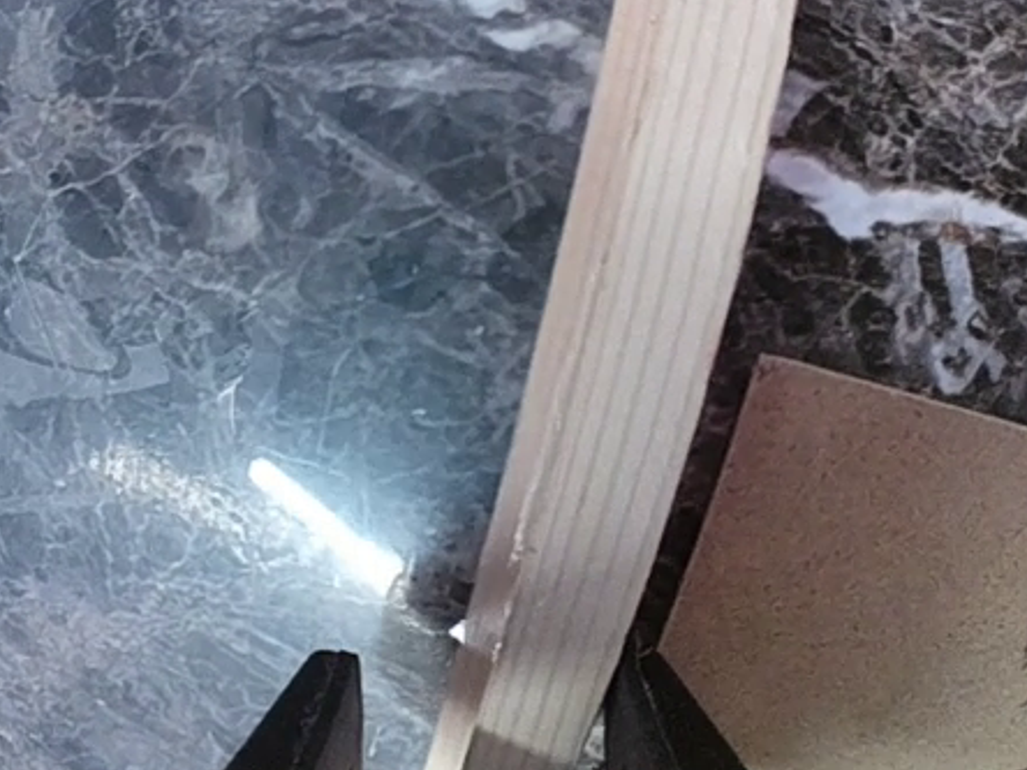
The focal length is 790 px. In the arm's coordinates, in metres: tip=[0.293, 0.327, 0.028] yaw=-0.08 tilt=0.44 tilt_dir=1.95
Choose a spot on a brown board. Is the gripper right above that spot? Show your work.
Brown board: at (942, 600)
Going straight down, the gripper lands at: (483, 686)
Offset right in the image ≈ 0.062 m
Offset up in the image ≈ 0.009 m
Image right, in the arm's axes = (cos(yaw), sin(yaw)) = (cos(-0.08), sin(-0.08)) = (0.997, -0.080)
Image up, in the arm's axes = (-sin(yaw), cos(yaw)) = (0.080, 0.997)
Move = offset right × image right + offset up × image up = 0.062 × (0.997, -0.080) + 0.009 × (0.080, 0.997) = (0.063, 0.004) m
Target = tip + move = (0.293, 0.327) + (0.063, 0.004) = (0.356, 0.331) m
Length of the move = √(0.063² + 0.004²) = 0.063 m
Lined up (within 0.02 m)? 0.063 ≥ 0.02, so no
